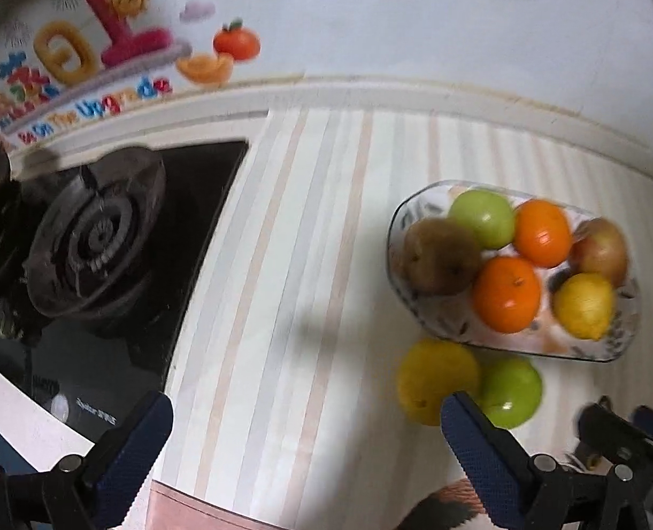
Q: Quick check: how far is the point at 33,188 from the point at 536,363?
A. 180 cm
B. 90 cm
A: B
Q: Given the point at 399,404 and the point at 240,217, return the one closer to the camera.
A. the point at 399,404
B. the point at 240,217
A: A
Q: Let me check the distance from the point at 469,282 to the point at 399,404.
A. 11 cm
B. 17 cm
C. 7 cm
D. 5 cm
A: A
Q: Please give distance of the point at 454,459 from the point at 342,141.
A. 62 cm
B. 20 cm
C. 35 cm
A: C
